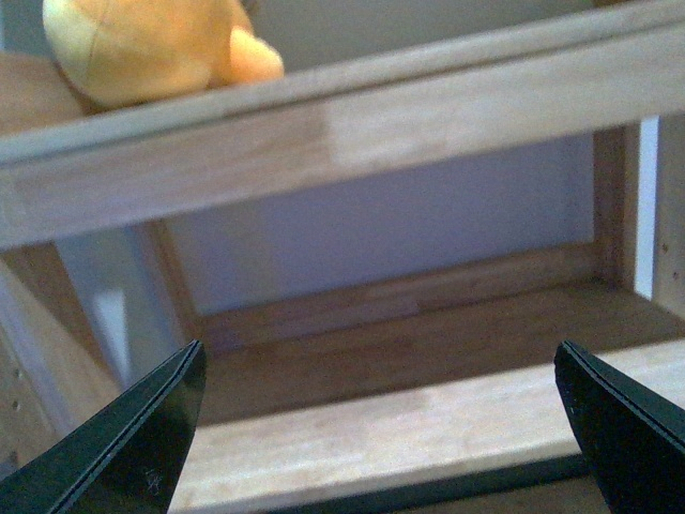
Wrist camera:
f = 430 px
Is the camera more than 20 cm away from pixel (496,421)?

Yes.

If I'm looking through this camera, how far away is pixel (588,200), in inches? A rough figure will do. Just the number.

24

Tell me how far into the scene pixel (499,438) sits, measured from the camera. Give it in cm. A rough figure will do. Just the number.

37

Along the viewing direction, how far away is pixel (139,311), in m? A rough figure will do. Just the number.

0.60

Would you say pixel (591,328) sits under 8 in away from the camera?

No.

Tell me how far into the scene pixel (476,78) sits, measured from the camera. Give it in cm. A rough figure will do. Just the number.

25

